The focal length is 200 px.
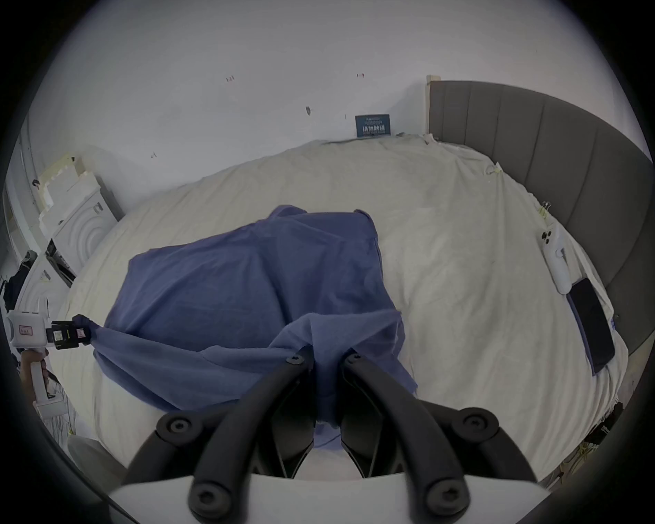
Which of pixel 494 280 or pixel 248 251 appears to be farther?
pixel 248 251

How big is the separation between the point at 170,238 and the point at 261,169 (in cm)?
41.1

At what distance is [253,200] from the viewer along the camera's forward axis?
18.15 inches

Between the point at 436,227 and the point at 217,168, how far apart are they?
1.123 m

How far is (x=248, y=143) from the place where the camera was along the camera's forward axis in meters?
0.847

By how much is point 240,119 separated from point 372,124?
66.7cm

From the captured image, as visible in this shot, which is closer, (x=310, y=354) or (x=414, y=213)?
(x=310, y=354)

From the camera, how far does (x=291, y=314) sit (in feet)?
0.707

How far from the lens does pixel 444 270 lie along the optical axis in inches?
9.29

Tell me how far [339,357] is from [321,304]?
134 millimetres

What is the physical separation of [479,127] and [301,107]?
770mm

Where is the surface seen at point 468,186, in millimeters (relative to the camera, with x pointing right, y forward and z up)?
(325, 353, 174)

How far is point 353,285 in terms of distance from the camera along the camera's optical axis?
0.234 meters

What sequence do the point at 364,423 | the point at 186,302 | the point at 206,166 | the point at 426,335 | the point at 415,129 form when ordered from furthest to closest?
1. the point at 206,166
2. the point at 415,129
3. the point at 186,302
4. the point at 426,335
5. the point at 364,423

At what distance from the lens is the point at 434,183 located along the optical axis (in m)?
0.377

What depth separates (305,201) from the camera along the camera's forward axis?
0.407m

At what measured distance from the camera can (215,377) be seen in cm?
14.7

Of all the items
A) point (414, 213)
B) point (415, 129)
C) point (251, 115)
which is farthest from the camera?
point (415, 129)

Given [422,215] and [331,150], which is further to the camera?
[331,150]

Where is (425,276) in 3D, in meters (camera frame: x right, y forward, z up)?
(0.128, 0.237, -0.020)

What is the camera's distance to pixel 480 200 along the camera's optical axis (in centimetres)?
31.3

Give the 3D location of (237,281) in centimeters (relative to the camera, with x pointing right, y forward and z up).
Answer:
(-14.0, 28.2, -3.1)

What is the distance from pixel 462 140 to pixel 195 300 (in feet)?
2.941
